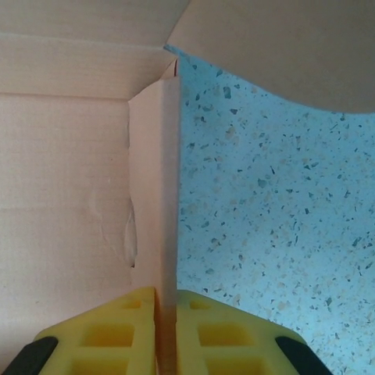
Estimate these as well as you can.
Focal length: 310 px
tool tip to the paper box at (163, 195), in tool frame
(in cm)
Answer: left by 0.1 cm, then up by 3.7 cm, then back by 0.0 cm
